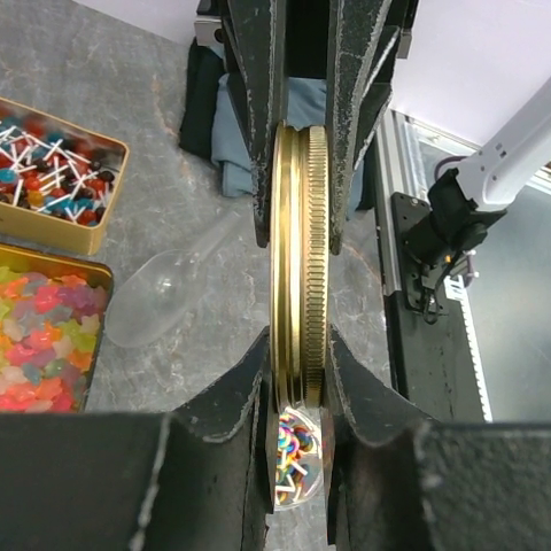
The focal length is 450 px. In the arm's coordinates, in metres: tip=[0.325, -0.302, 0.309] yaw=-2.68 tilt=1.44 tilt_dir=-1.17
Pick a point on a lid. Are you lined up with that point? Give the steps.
Lid: at (300, 253)
Where the gripper would land if lowered vertically: (168, 468)
Error right in the picture: about -0.019 m (measured in the arm's xy plane; from this camera angle, the point appears right of the landing spot)
Error up in the picture: about -0.003 m
Picture right, in the arm's axes = (cos(yaw), sin(yaw)) = (cos(-2.68), sin(-2.68)) = (-0.895, -0.445)
Picture up, in the arm's axes = (-sin(yaw), cos(yaw)) = (0.445, -0.895)
Move = error right * picture right + error up * picture up = -0.019 * (-0.895, -0.445) + (-0.003) * (0.445, -0.895) = (0.016, 0.011) m
Goal = tip + move = (0.325, -0.302) + (0.016, 0.011) = (0.341, -0.291) m
Length of the move = sqrt(0.016^2 + 0.011^2) = 0.019 m
Lined up (within 0.02 m)? 0.019 < 0.02, so yes
